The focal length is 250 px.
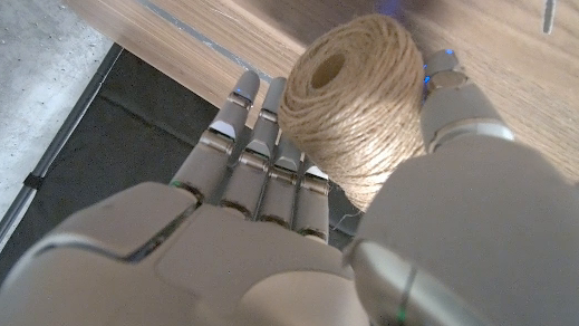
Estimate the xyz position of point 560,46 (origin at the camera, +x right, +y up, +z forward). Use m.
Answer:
(0.124, 0.049, 0.114)

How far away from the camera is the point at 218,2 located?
0.224 metres

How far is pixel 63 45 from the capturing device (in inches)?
21.06

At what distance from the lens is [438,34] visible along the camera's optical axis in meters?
0.140

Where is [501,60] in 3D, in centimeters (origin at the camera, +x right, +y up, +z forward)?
(11.4, 5.1, 13.4)

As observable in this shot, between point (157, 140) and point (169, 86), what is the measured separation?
0.389 ft

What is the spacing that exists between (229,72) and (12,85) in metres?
0.484

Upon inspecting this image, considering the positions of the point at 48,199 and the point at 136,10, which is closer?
the point at 136,10

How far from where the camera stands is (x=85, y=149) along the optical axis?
55.0cm

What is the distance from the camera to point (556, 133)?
0.153 m

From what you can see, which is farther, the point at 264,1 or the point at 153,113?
the point at 153,113

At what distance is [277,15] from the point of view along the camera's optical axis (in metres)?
0.197

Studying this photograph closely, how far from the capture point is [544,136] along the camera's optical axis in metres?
0.159

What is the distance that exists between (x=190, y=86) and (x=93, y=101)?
24.5 cm

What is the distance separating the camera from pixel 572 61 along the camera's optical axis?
116mm

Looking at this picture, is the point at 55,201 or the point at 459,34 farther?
the point at 55,201

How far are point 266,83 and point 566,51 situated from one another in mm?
257
